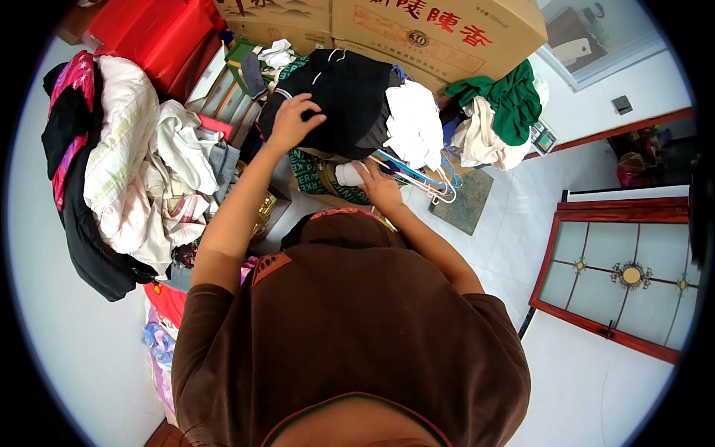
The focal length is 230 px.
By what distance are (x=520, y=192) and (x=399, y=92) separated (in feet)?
5.43

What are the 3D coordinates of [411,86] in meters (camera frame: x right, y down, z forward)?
(0.140, -0.325, 0.520)

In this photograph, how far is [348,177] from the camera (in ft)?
1.91

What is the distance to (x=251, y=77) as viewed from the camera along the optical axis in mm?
611

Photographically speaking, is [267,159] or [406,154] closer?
[267,159]

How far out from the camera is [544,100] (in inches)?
19.46

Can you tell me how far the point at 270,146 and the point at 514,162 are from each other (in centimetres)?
64.8

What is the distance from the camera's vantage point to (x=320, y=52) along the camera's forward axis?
0.48 m

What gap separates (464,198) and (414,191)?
337 millimetres

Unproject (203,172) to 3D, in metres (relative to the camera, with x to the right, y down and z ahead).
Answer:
(-0.459, -0.116, 0.558)

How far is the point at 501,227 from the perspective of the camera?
151.3 centimetres

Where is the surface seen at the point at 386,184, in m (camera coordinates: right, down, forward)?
(0.068, -0.066, 0.553)

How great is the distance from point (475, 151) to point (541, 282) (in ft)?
6.06

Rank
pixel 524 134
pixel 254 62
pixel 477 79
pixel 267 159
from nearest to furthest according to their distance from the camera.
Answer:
pixel 267 159, pixel 477 79, pixel 524 134, pixel 254 62

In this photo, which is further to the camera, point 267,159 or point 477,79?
point 477,79

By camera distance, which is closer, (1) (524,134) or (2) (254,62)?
(1) (524,134)

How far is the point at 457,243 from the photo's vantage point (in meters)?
1.46

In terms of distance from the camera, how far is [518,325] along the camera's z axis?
1.70 meters

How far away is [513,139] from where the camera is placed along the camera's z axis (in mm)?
505

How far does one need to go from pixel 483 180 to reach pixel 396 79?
3.880 ft

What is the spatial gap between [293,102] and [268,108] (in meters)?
0.08

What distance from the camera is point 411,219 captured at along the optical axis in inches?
20.43

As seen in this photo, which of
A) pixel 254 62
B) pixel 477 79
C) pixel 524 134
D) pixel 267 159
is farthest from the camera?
pixel 254 62
